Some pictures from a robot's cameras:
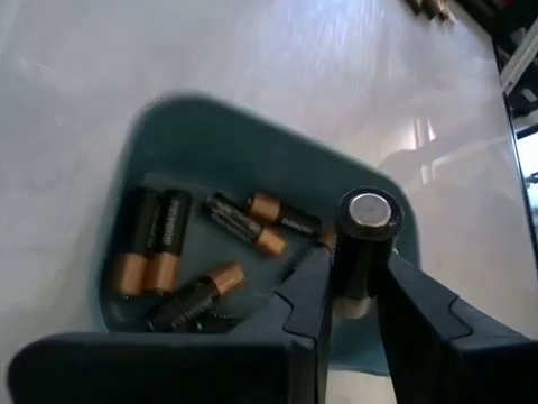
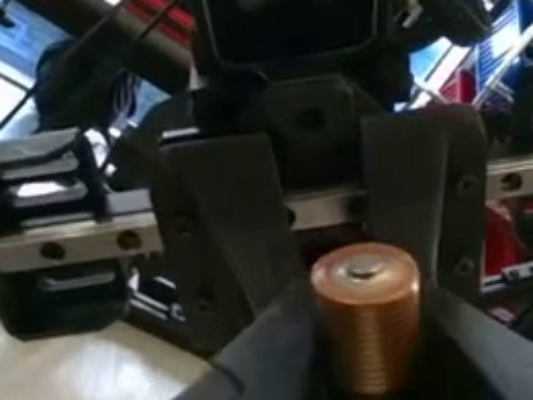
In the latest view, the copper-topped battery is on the right.
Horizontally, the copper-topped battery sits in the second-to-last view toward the left.
